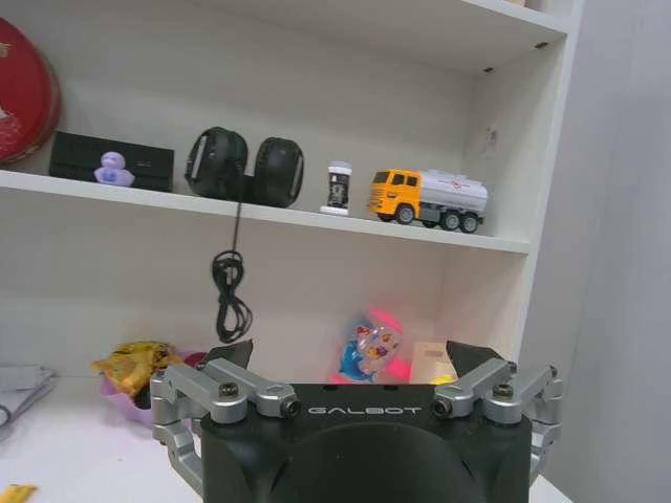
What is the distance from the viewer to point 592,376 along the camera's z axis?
100.4 cm

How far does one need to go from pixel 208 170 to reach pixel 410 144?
0.458 metres

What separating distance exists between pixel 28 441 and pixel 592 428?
3.753ft

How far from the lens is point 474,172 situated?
833 mm

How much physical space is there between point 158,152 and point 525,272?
62.4cm

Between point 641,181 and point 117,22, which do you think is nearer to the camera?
point 117,22

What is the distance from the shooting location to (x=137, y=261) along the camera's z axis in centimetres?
73.2

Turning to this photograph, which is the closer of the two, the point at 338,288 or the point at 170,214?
the point at 170,214

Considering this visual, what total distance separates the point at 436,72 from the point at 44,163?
73.4 cm

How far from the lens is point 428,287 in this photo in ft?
2.941

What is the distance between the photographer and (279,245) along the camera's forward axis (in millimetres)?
798

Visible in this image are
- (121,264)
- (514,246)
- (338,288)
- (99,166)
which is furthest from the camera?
(338,288)

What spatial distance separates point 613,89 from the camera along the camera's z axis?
39.09 inches

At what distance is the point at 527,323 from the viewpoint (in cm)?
101.6

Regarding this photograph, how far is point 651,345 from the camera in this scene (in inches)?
34.99

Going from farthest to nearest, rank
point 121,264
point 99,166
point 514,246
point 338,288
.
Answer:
point 338,288, point 121,264, point 514,246, point 99,166

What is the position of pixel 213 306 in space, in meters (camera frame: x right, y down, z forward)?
(-0.223, 0.099, 0.775)

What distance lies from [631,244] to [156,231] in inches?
40.90

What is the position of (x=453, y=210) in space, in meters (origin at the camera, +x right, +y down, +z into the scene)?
(0.207, -0.075, 0.696)

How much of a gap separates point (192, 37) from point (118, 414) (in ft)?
2.077

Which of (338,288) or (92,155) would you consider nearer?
(92,155)

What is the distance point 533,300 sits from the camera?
1011 mm

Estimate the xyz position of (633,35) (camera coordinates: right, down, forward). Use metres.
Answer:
(0.732, -0.531, 0.987)
